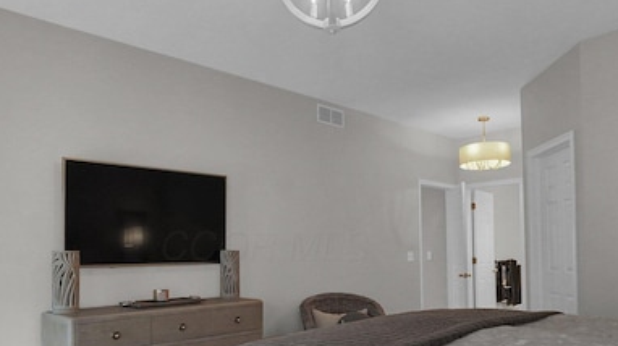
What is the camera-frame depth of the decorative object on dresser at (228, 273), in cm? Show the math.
Edges: (229, 249), (229, 298)
Actual size across the view ≈ 37.0 cm
Size in the image = 298 - 249 = 49 px
Focal length ≈ 500 px
Distance from the camera = focal length · actual size / size in the image = 500 · 37.0 / 49 = 377.6 cm
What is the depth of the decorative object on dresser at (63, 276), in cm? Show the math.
Edges: (65, 250), (65, 311)
Actual size across the view ≈ 36.7 cm
Size in the image = 311 - 250 = 61 px
Distance from the camera = focal length · actual size / size in the image = 500 · 36.7 / 61 = 300.8 cm
